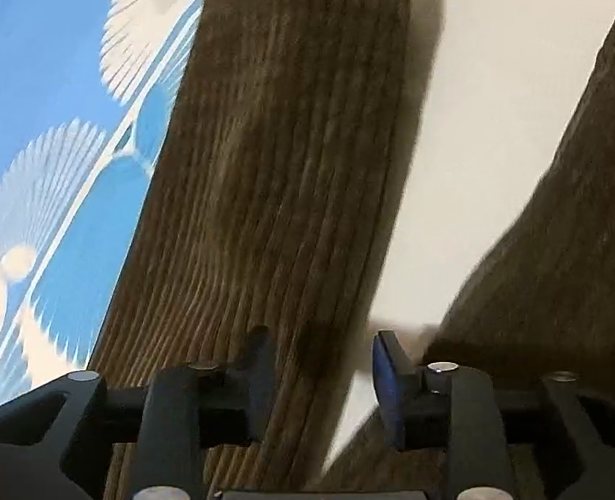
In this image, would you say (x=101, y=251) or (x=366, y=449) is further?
(x=101, y=251)

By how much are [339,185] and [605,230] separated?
0.09 m

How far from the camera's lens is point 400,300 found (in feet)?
0.60

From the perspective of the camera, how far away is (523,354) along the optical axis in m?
0.14

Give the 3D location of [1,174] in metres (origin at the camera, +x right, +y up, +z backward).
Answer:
(-0.270, 0.062, -0.425)

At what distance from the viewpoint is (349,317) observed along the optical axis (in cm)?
17.9

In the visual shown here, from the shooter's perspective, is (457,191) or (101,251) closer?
(457,191)

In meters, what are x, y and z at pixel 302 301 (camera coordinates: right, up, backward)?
(-0.002, -0.016, -0.173)

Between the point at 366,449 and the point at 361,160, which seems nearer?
the point at 366,449

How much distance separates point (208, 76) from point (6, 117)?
0.35 metres

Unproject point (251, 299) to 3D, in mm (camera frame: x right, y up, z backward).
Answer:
(-18, -16, -175)

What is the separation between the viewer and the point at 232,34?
0.21 meters

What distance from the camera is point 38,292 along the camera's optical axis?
1.073 ft

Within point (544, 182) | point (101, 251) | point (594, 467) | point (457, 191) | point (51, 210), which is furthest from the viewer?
point (51, 210)

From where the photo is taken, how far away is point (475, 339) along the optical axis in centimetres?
14.4

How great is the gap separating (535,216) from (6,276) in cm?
36.0

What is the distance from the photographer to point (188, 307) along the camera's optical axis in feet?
0.61

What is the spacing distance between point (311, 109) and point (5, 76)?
0.47 metres

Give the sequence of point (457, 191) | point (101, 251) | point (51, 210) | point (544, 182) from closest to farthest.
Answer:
1. point (544, 182)
2. point (457, 191)
3. point (101, 251)
4. point (51, 210)

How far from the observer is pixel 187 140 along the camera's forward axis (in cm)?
21.7

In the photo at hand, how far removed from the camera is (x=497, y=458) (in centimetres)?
6.7

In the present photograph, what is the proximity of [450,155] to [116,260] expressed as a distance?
0.18 m

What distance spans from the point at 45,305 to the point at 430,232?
0.818 feet
